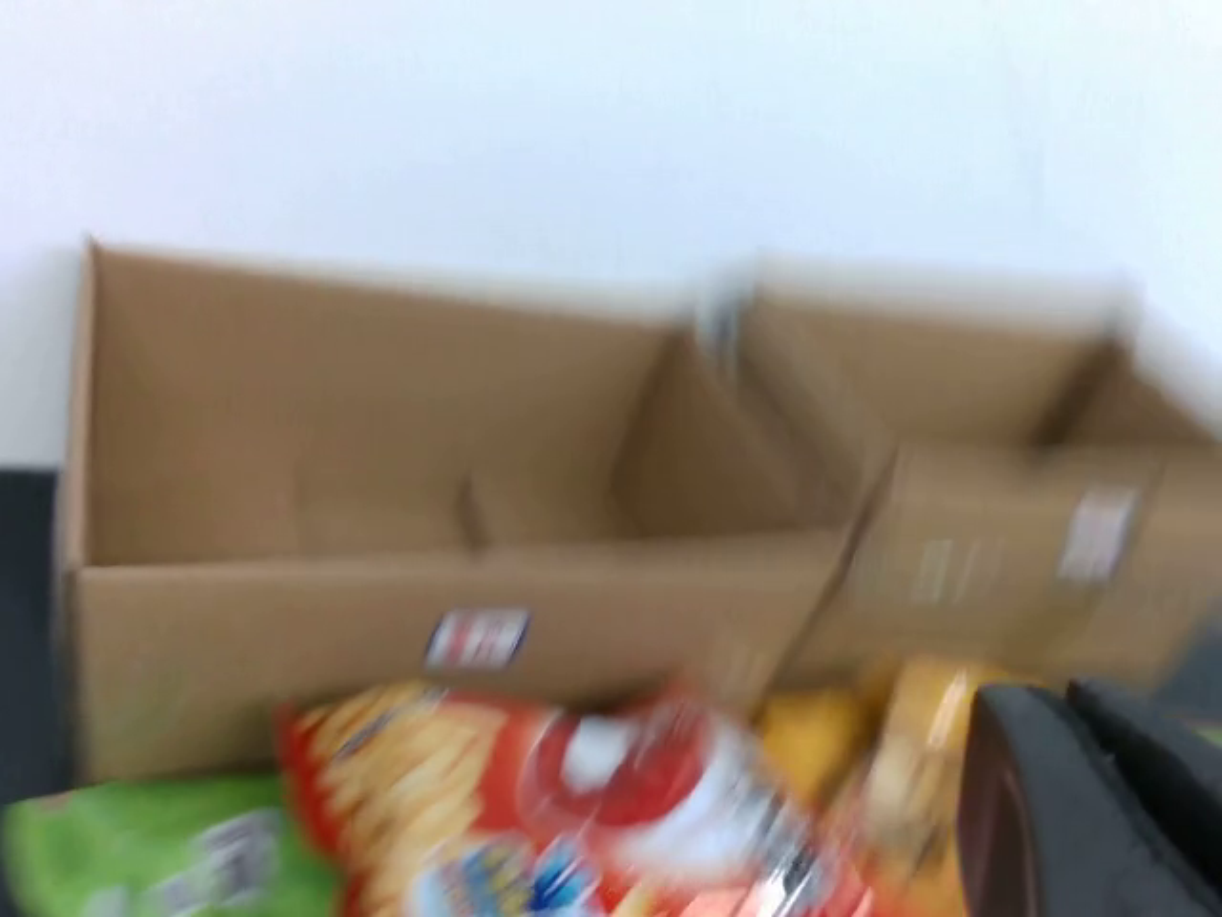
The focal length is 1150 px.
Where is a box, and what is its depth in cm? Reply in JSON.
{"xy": [337, 486], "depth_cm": 64.3}
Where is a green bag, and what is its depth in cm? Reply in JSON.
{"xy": [197, 849], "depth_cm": 38.4}
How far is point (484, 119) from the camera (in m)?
0.564
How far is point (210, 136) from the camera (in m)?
0.531
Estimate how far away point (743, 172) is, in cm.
62.5
